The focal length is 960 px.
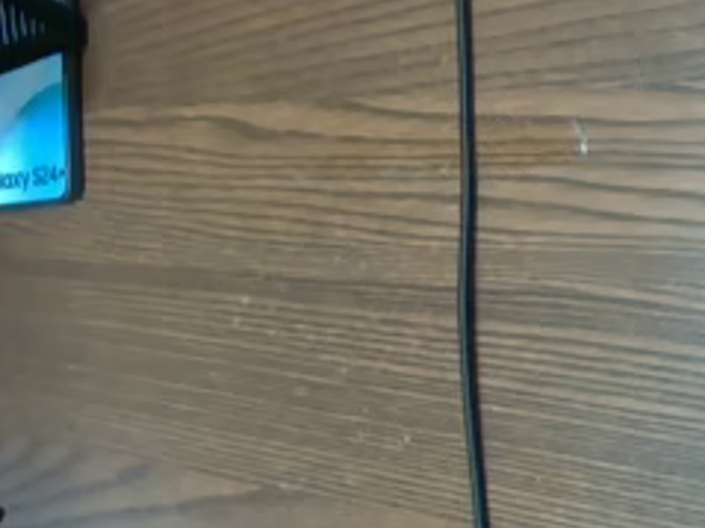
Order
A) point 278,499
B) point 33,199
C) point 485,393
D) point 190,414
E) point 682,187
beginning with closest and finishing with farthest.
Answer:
point 682,187 < point 485,393 < point 278,499 < point 190,414 < point 33,199

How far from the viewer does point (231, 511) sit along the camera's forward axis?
43.8 centimetres

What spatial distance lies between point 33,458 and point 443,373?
0.254m

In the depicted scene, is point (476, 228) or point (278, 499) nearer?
point (476, 228)

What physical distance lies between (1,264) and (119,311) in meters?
0.093

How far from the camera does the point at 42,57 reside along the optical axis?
0.476 m

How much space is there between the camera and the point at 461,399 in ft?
1.190

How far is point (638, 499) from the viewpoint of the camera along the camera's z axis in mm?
319

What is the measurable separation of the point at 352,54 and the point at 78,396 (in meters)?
0.227

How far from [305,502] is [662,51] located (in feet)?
0.767

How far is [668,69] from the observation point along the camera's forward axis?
1.010 ft

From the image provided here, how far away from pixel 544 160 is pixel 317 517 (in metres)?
0.178

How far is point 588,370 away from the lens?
329mm

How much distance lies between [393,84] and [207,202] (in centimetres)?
11.0

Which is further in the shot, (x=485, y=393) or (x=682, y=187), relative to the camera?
(x=485, y=393)

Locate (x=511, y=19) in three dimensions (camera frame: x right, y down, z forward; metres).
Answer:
(0.059, -0.090, 0.344)

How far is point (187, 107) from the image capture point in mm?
449

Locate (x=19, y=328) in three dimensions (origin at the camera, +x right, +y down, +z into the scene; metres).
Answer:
(-0.166, 0.033, 0.529)

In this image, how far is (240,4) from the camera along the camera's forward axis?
428mm

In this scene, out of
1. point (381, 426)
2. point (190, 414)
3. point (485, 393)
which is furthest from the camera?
point (190, 414)

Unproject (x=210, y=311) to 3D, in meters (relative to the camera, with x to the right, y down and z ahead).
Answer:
(-0.060, 0.021, 0.443)

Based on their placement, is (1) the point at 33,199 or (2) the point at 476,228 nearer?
(2) the point at 476,228

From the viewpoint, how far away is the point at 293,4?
0.409 m
